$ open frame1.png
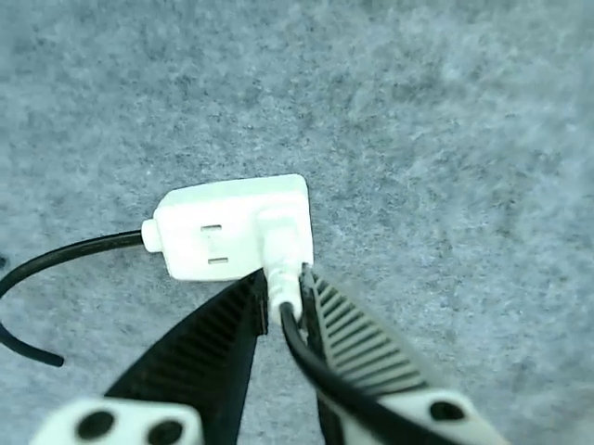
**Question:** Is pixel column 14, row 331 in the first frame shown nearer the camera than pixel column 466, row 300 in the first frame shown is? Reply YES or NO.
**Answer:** NO.

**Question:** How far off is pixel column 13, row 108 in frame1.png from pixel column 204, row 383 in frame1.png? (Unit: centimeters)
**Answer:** 7.6 cm.

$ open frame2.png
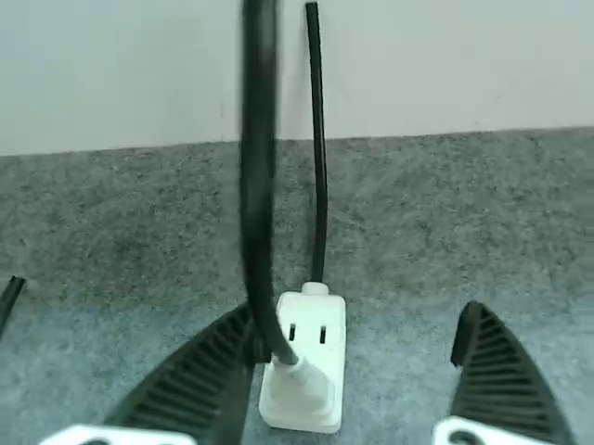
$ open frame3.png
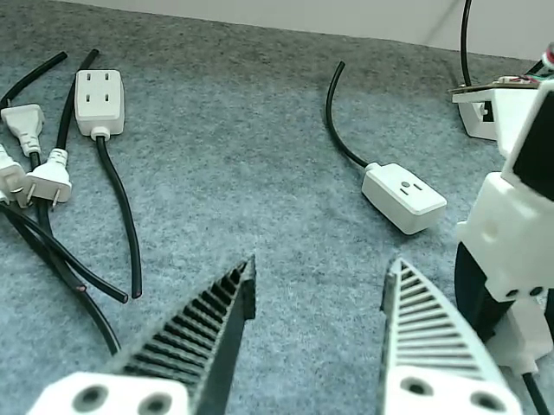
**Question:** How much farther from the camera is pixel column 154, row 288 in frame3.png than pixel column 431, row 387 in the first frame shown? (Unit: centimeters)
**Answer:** 12.0 cm.

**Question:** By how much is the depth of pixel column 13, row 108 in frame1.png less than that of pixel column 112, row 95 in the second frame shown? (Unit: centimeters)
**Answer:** 11.5 cm.

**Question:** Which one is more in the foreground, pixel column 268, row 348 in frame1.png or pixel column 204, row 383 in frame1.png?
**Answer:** Pixel column 204, row 383 in frame1.png.

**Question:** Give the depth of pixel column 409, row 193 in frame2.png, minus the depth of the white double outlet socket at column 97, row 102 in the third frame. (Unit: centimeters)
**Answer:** -5.1 cm.

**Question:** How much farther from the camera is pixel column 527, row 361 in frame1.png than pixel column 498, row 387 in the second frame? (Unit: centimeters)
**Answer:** 4.3 cm.

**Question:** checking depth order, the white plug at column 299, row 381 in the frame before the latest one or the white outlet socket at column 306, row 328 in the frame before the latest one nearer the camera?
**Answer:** The white plug.

